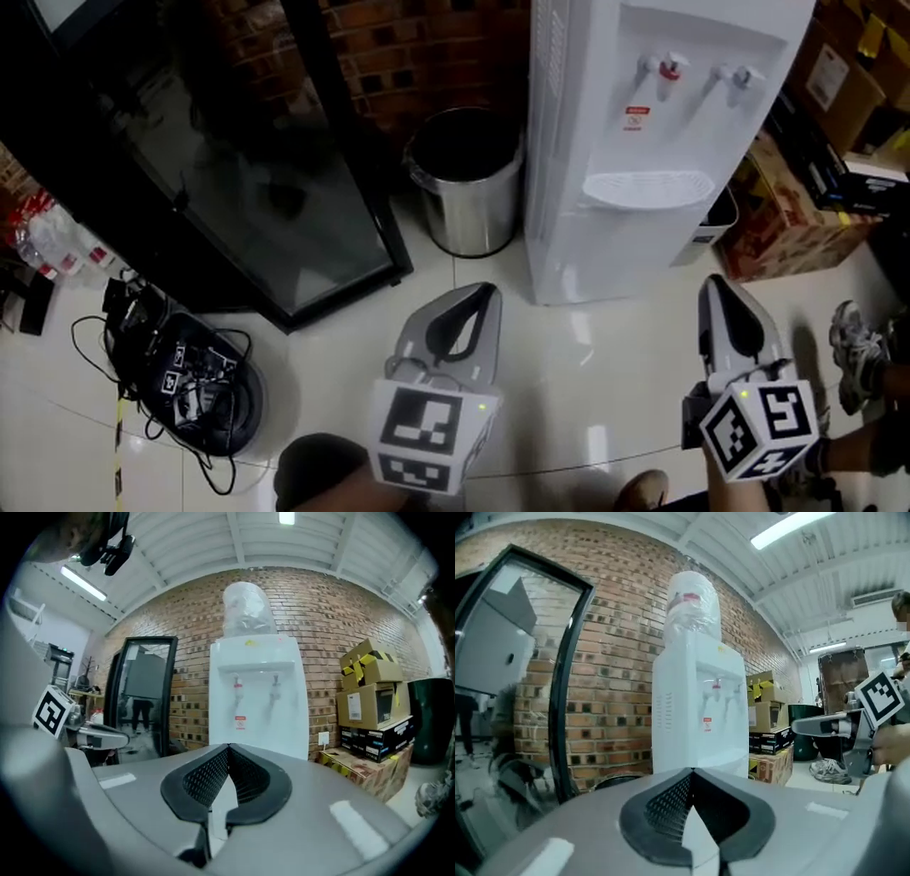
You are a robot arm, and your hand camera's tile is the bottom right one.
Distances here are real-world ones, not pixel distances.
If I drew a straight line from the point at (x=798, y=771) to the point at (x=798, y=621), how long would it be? 395.0 cm.
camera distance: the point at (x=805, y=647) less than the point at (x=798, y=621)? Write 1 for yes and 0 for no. 0
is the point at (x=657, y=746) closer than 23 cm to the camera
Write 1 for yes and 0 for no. 0
